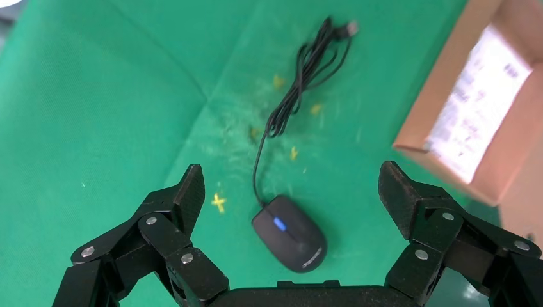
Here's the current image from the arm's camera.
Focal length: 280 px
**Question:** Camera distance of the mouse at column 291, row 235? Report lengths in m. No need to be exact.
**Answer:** 0.32m

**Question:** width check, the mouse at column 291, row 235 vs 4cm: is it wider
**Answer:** yes

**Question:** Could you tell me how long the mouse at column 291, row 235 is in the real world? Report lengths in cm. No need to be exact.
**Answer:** 9cm

